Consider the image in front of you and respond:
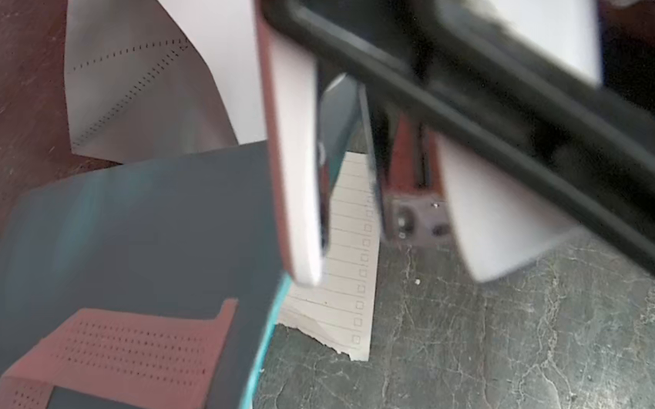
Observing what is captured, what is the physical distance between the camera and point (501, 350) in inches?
13.61

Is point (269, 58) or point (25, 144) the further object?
point (25, 144)

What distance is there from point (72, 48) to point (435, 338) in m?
0.263

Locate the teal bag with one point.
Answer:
(112, 263)

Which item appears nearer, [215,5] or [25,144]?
[215,5]

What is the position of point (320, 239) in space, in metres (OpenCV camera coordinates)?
(-0.002, 0.004, 0.073)

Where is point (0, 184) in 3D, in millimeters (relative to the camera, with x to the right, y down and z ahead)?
(-238, -13, 340)

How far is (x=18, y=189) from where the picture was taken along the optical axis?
0.341 metres

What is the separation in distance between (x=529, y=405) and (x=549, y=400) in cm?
1.2

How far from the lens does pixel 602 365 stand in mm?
350

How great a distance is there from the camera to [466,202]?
0.069m

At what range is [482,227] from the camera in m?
0.071

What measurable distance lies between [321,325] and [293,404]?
0.047 metres

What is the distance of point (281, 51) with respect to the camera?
54 millimetres

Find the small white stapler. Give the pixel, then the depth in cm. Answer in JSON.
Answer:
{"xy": [287, 150], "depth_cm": 6.0}

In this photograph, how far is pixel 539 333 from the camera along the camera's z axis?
353mm

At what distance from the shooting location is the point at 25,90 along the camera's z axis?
373 millimetres

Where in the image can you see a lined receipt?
(347, 263)

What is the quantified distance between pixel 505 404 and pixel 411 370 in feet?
0.174
